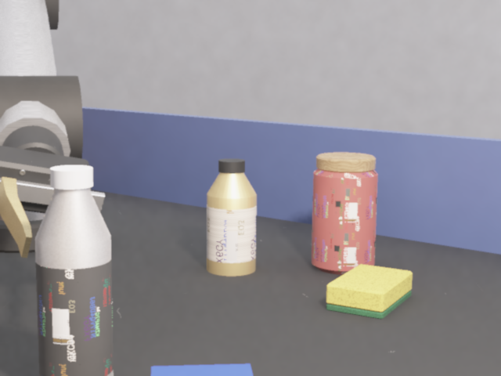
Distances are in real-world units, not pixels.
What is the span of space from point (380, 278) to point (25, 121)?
0.380 m

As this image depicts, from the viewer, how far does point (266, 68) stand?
388.1cm

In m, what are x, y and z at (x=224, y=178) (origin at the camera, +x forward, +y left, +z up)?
(0.957, 0.029, 0.011)

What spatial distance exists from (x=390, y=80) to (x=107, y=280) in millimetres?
3207

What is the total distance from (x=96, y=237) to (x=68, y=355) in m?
0.087

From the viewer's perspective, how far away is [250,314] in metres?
0.827

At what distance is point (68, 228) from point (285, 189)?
0.676 m

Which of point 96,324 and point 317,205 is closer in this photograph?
point 96,324

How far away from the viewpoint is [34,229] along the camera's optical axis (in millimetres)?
1050

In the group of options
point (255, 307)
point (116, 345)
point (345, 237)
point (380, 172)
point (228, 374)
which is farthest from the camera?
point (380, 172)

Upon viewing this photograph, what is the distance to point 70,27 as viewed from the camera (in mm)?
4171

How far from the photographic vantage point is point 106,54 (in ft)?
13.549

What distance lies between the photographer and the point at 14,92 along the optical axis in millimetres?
852

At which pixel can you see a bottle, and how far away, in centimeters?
(73, 280), 60.6 centimeters

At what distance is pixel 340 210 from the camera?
953 mm

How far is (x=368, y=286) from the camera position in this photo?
32.77 inches

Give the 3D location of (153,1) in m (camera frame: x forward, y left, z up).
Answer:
(4.008, 0.450, 0.866)

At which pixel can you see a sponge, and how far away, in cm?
[369,291], 81.9 cm

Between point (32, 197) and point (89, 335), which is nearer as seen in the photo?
point (89, 335)
